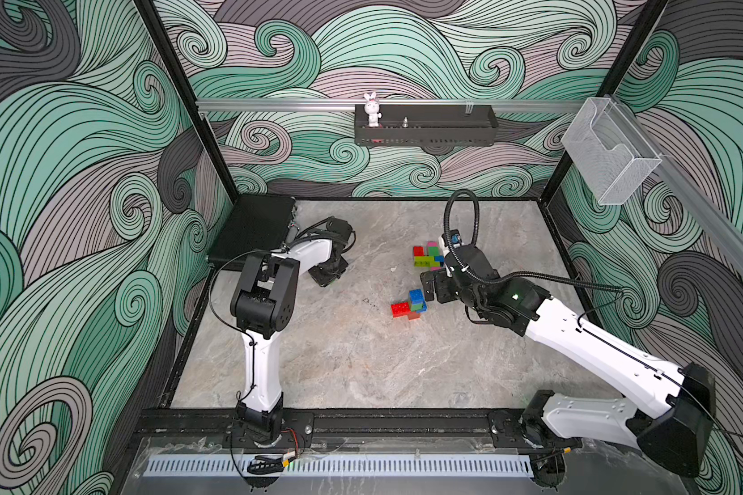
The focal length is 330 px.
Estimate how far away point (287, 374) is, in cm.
83.4
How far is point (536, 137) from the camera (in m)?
1.079
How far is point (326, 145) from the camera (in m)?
1.110
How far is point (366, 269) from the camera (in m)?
1.035
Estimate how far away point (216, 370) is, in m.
0.837
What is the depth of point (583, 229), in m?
1.057
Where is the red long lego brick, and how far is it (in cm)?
(401, 309), 88.6 cm
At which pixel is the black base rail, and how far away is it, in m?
(466, 428), 0.764 m
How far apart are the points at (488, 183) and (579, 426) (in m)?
0.843
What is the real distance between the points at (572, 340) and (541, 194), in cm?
91.1
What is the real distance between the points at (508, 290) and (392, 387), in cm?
44.5
